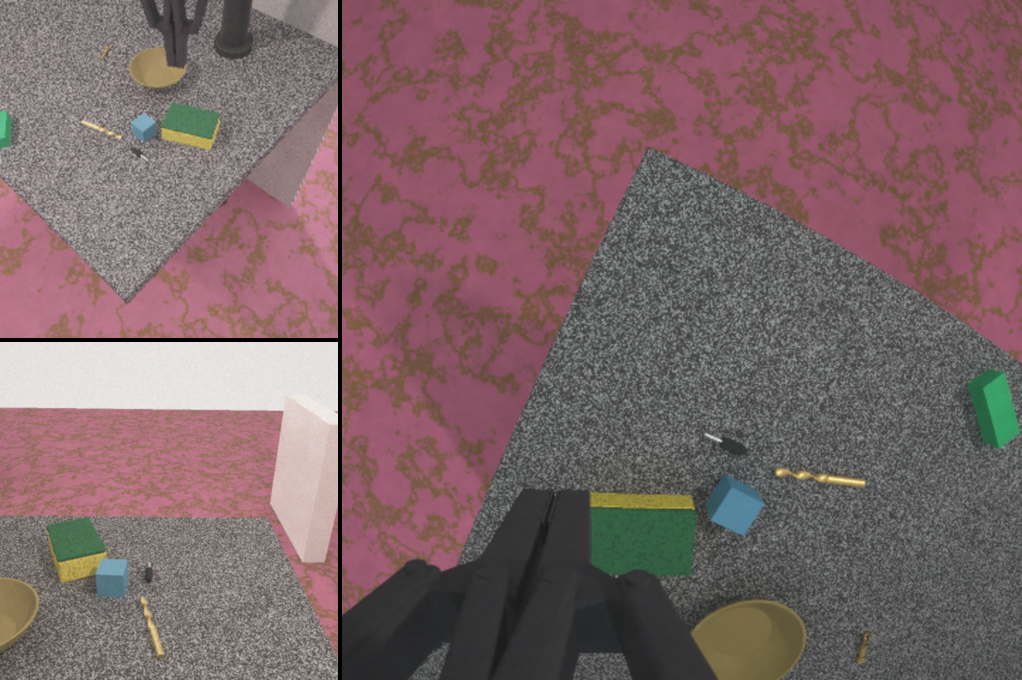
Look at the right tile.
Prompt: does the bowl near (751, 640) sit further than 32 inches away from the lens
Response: No.

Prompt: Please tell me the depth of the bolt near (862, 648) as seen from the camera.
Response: 480 millimeters.

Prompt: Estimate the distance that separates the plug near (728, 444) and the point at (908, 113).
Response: 1164 millimeters.

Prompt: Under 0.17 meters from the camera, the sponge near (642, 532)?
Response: No.

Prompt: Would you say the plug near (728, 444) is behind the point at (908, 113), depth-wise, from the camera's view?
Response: No.

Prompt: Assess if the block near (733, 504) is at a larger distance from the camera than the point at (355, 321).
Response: No.

